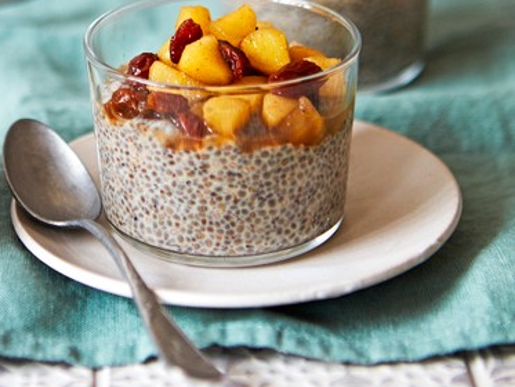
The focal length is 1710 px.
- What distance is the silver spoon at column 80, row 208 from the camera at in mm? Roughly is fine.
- 578 millimetres.
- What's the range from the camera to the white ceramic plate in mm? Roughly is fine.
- 538 millimetres.
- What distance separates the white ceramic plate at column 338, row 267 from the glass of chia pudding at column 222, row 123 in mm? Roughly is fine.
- 59 millimetres.
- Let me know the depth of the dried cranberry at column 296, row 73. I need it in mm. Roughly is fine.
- 541 millimetres.
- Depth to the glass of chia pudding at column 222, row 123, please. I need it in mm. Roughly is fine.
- 530 millimetres.
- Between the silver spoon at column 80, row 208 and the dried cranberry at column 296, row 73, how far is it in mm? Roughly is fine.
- 90 millimetres.
